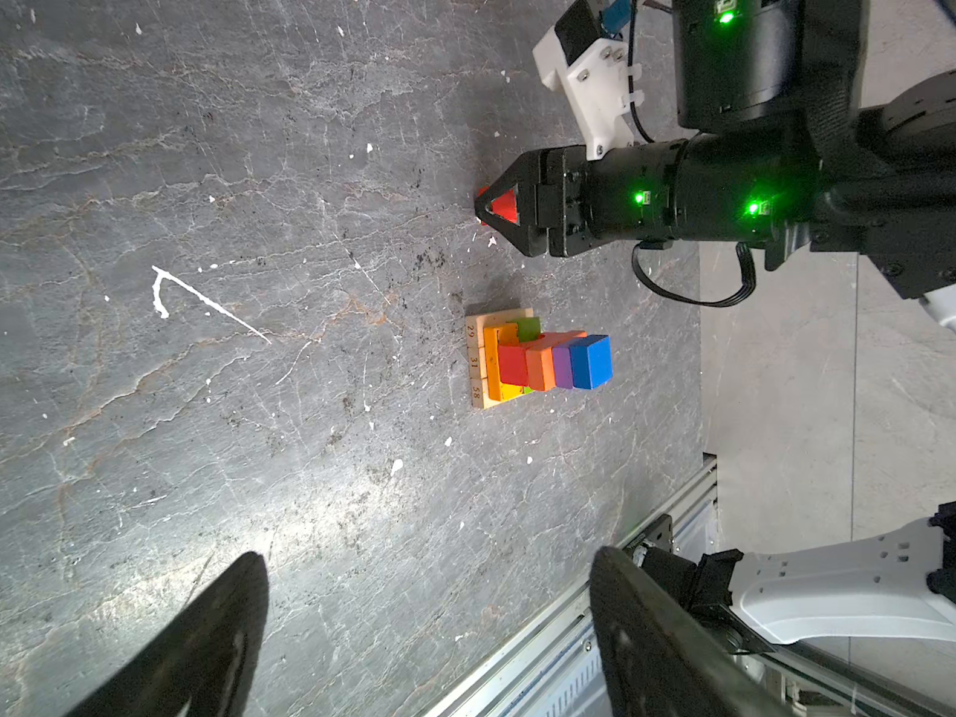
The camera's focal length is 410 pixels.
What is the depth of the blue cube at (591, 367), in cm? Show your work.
Actual span ≈ 3.3 cm
Opposite edges: (587, 337), (595, 387)
Span in the image = √((595 - 587)² + (387 - 337)²) = 51 px
Distance = focal length · actual span / span in the image = 410 · 3.3 / 51 = 26.5 cm
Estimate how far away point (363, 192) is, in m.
0.283
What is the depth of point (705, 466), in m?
0.708
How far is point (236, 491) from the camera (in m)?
0.237
